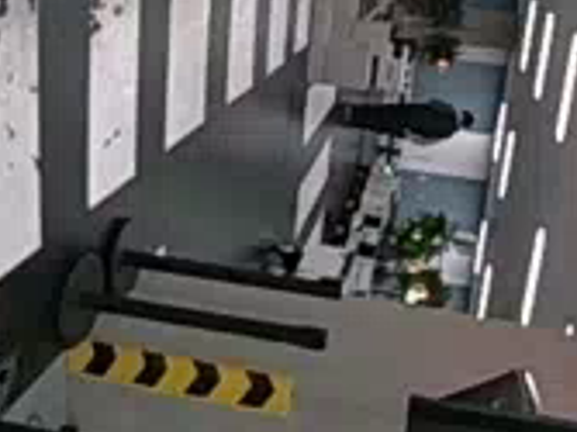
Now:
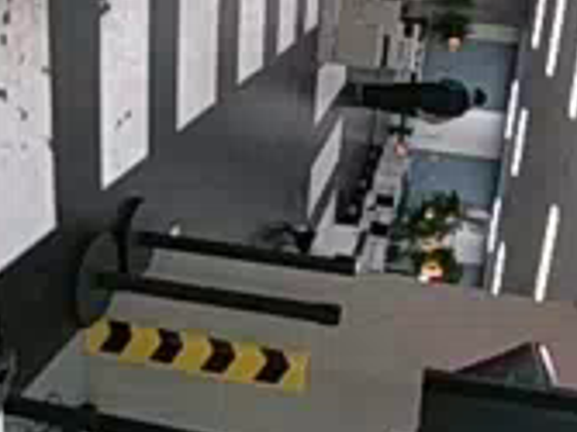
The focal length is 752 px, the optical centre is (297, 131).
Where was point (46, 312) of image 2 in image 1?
[29, 333]
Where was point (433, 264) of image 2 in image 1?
[420, 286]
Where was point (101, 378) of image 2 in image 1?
[84, 400]
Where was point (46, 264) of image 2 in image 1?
[30, 283]
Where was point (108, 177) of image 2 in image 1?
[95, 197]
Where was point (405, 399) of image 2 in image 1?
[391, 426]
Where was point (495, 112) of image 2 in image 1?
[483, 133]
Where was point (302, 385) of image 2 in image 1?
[287, 410]
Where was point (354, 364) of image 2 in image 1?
[339, 389]
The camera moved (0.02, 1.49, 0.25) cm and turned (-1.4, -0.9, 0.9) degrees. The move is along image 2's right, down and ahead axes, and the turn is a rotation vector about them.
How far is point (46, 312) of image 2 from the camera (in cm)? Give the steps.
In image 1: (29, 333)
Lens distortion: small
Corrected for the turn = (29, 333) rotated by (1.4, 0.9, -0.9) degrees = (47, 316)
Shift in y = 316 - 312 = 4 px, too small to triangulate
Depth by eye: about 236.3 cm
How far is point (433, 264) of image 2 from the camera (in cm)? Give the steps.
In image 1: (420, 286)
Lens distortion: small
Corrected for the turn = (420, 286) rotated by (1.4, 0.9, -0.9) degrees = (434, 265)
Shift in x = 434 - 433 = 1 px, too small to triangulate
Depth by eye: about 1017.0 cm
